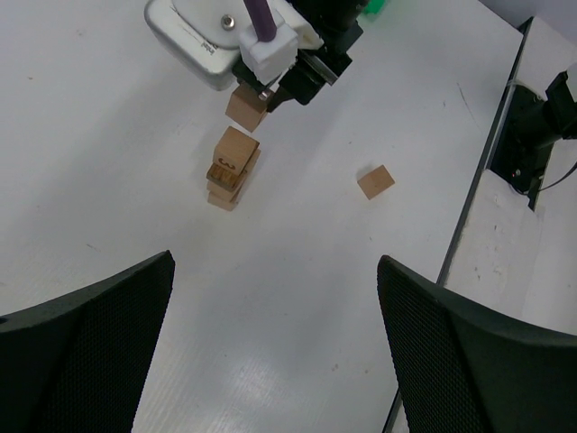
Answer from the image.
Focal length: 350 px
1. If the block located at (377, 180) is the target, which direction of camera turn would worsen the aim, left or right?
left
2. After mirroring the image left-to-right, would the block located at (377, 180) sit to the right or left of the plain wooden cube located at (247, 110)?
left
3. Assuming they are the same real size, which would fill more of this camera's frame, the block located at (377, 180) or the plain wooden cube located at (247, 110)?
the plain wooden cube
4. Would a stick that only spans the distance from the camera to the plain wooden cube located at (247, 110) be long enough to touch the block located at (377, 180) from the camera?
no
